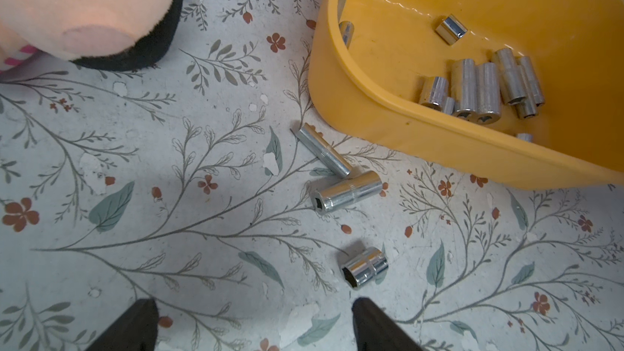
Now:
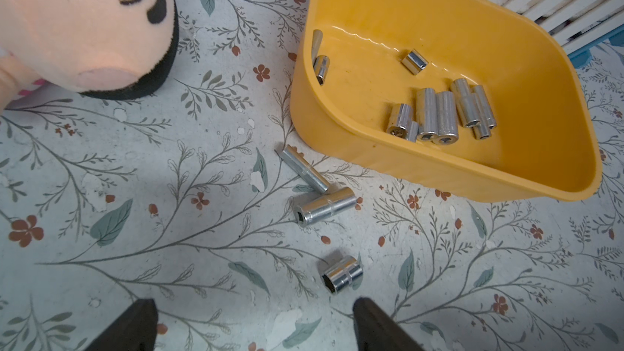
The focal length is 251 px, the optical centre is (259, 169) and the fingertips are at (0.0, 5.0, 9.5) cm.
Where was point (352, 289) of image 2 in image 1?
[375, 283]
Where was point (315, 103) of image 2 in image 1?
[341, 72]
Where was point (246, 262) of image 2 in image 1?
[258, 252]
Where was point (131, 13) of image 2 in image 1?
out of view
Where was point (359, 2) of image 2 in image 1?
out of view
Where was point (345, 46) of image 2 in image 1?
[371, 12]
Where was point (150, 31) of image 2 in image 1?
out of view
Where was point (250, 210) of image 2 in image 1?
[262, 195]
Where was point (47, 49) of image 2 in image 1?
[27, 4]
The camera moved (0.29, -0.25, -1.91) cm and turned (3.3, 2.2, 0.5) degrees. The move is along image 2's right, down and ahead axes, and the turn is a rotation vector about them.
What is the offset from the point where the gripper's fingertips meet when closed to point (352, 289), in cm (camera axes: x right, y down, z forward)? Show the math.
In image 1: (375, 283)
Lens distortion: small
With the camera's turn undone = (375, 283) rotated by (-3.3, -2.2, -0.5) degrees = (368, 298)
Shift in x = 368 − 352 = 16 px
Pixels from centre = 368 − 259 = 109 px
Depth = (focal length × move right − pixels from centre × move ahead) ÷ shift = (251 × 0.29 − 109 × (-1.91)) ÷ 16 = (72.79 − (-208.19)) ÷ 16 = 280.98 ÷ 16 = 17.6 cm
Right of the camera ≈ 6.6 cm
Down from the camera ≈ 7.9 cm
Offset = (right, down, depth) − fingertips = (6.6, 7.9, 17.6) − (0.0, 5.0, 9.5) = (6.6, 2.9, 8.1) cm
Between the fingers? no
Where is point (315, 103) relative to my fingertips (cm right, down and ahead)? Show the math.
In image 1: (341, 72)
Lens distortion: small
With the camera's turn undone = (341, 72) rotated by (-3.3, -2.2, -0.5) degrees = (328, 89)
Shift in y = 89 − 103 = -14 px
Pixels from centre = 89 − 169 = -80 px
Depth = (focal length × move down − pixels from centre × move ahead) ÷ shift = (251 × (-0.25) − (-80) × (-1.91)) ÷ (-14) = (-62.75 − 152.8) ÷ (-14) = -215.55 ÷ (-14) = 15.4 cm
Right of the camera ≈ 3.4 cm
Down from the camera ≈ -3.8 cm
Offset = (right, down, depth) − fingertips = (3.4, -3.8, 15.4) − (0.0, 5.0, 9.5) = (3.4, -8.8, 5.9) cm
Between the fingers? no
